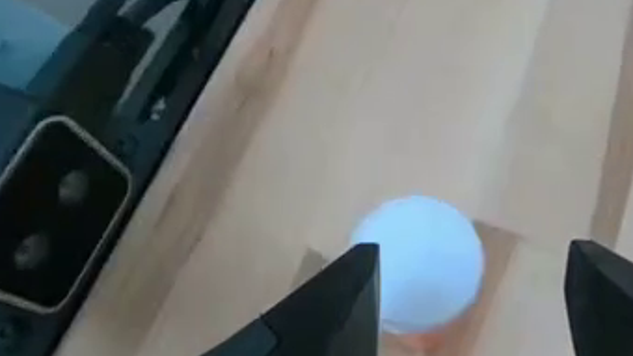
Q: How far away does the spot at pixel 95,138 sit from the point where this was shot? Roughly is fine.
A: 18 cm
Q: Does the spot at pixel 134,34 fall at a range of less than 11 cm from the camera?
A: no
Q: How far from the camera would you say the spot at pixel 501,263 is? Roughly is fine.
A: 17 cm
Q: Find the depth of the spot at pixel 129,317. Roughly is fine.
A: 19 cm
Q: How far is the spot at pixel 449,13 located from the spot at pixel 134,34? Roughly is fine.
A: 10 cm
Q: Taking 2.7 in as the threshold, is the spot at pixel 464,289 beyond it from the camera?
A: yes
